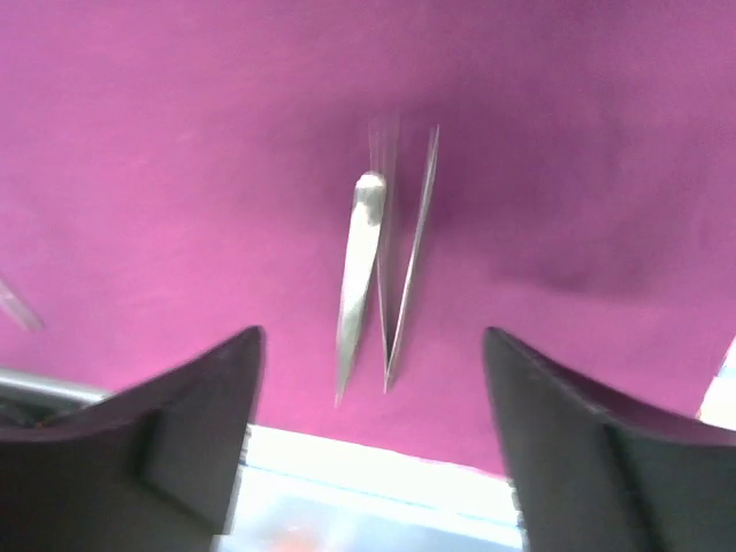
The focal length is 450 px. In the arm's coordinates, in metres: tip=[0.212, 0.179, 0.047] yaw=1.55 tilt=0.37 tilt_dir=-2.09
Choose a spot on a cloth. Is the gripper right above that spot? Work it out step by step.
Cloth: at (171, 173)
Going straight down, the gripper lands at: (403, 271)
Error right in the picture ≈ -0.097 m
Error up in the picture ≈ 0.027 m
Picture right, in the arm's axes = (cos(yaw), sin(yaw)) = (cos(1.55), sin(1.55)) = (0.021, 1.000)
Picture up, in the arm's axes = (-sin(yaw), cos(yaw)) = (-1.000, 0.021)
Move = error right * picture right + error up * picture up = -0.097 * (0.021, 1.000) + 0.027 * (-1.000, 0.021) = (-0.029, -0.096) m
Goal = tip + move = (0.212, 0.179) + (-0.029, -0.096) = (0.183, 0.083) m
Length of the move = sqrt((-0.029)^2 + (-0.096)^2) = 0.100 m
Lined up (within 0.02 m)? 0.100 >= 0.02, so no
